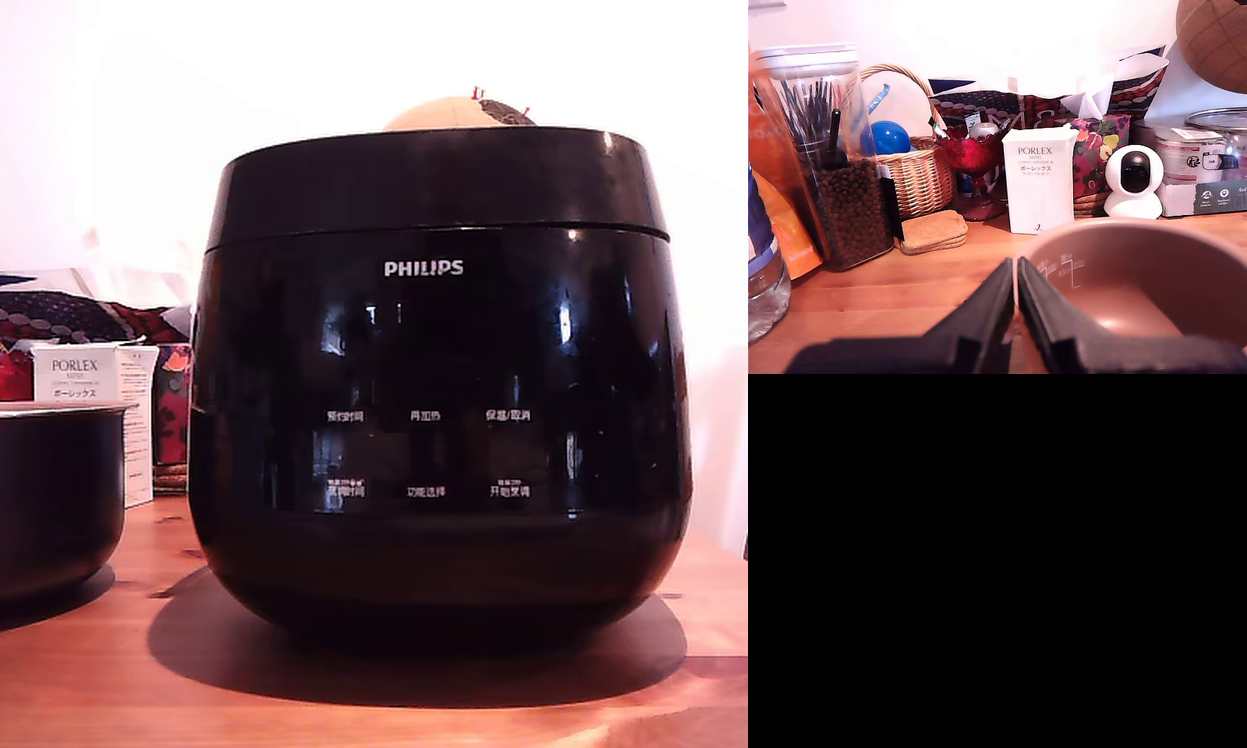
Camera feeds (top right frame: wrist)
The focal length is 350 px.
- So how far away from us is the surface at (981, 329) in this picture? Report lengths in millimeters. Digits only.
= 82
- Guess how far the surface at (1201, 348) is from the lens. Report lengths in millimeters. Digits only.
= 54
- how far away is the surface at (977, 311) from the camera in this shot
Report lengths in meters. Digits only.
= 0.090
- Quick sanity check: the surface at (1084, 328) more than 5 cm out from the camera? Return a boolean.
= True
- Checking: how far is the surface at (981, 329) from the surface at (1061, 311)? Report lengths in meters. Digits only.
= 0.021
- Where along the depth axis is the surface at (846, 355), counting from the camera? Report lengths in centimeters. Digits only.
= 5.6
